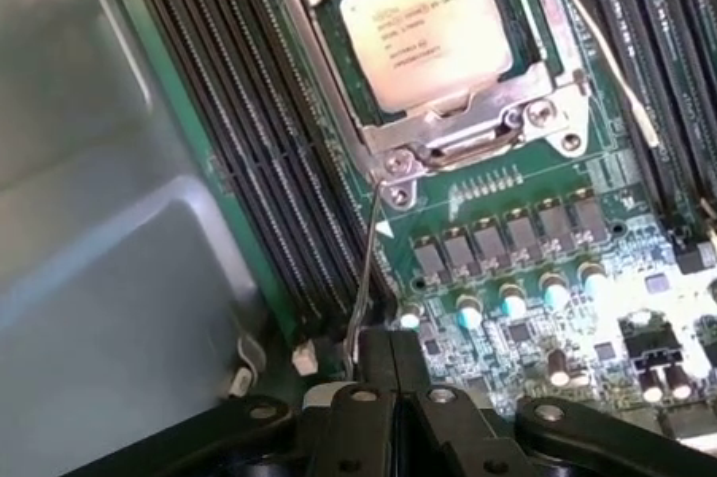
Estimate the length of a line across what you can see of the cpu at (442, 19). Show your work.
True span ≈ 4.3 cm
Edge pixels: (353, 52), (494, 1)
Span in pixels = √((494 − 353)² + (52 − 1)²) = 150 px
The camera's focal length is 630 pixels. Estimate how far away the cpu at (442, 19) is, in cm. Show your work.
Distance = focal length × true span ÷ span in pixels = 630 × 4.3 ÷ 150 = 18.1 cm
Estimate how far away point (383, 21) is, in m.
0.184
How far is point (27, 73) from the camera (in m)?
0.164
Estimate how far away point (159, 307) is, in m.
0.184
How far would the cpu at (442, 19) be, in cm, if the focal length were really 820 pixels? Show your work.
Distance = focal length × true span ÷ span in pixels = 820 × 4.3 ÷ 150 = 23.5 cm
